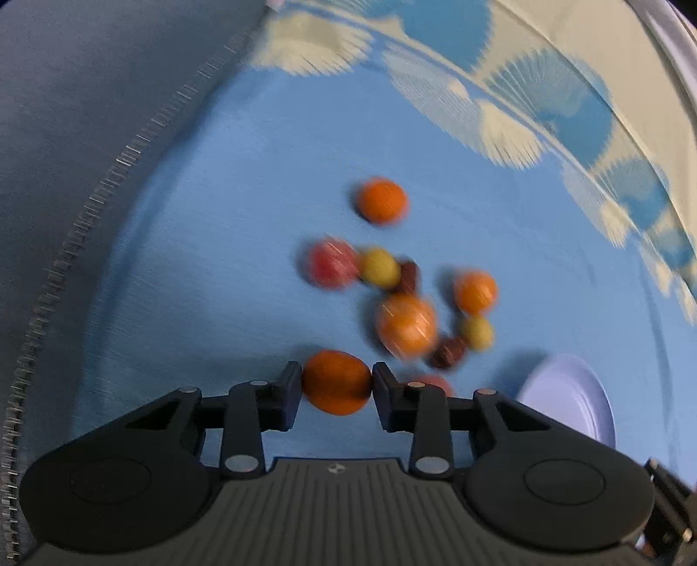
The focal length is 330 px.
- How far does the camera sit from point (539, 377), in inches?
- 8.4 in
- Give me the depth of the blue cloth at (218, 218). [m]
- 0.200 m
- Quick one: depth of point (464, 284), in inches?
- 8.9 in
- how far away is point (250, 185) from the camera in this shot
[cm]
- 21.9 cm
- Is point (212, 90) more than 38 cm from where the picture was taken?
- No
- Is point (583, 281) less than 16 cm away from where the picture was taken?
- No
